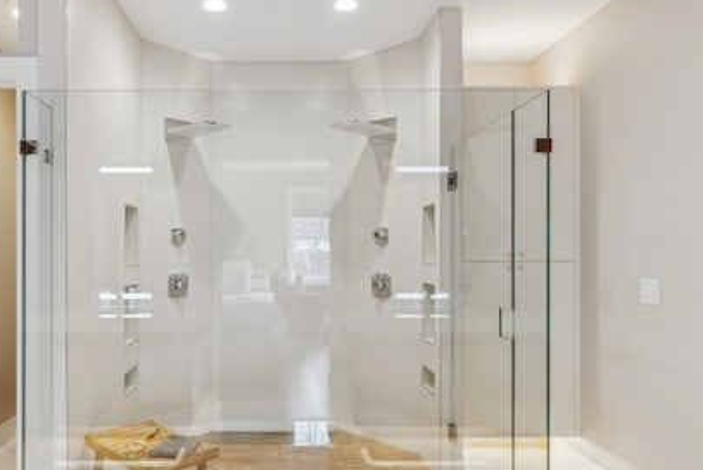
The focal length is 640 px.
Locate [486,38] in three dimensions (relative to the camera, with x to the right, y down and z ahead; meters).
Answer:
(0.81, -1.19, 4.12)

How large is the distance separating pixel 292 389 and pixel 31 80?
1.57 metres

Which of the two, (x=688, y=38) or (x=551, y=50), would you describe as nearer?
(x=688, y=38)

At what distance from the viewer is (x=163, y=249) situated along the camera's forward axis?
7.75 feet

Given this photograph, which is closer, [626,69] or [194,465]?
[194,465]

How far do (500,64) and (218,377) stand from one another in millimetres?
3218

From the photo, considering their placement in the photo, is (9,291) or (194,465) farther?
(9,291)

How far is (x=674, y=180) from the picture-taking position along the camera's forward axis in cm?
308

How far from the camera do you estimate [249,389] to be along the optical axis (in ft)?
7.83

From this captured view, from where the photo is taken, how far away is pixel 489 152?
282cm

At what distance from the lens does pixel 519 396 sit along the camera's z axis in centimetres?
260

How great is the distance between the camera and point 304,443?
241 centimetres

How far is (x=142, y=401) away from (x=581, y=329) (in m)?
2.63

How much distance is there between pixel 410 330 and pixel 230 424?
2.71 ft

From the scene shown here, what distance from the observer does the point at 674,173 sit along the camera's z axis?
3085 mm

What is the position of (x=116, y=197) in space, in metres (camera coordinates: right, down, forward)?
(-0.91, -0.14, 2.39)

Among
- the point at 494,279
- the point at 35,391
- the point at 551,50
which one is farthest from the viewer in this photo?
the point at 551,50

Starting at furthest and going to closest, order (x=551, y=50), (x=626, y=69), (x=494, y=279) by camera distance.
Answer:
(x=551, y=50), (x=626, y=69), (x=494, y=279)

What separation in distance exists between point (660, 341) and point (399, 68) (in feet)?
6.72

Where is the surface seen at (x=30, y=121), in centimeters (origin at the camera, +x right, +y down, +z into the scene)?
(-121, -43, 231)

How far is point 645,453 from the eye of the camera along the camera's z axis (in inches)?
128

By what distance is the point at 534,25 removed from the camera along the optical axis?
3953 mm

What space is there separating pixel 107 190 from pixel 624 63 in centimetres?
268
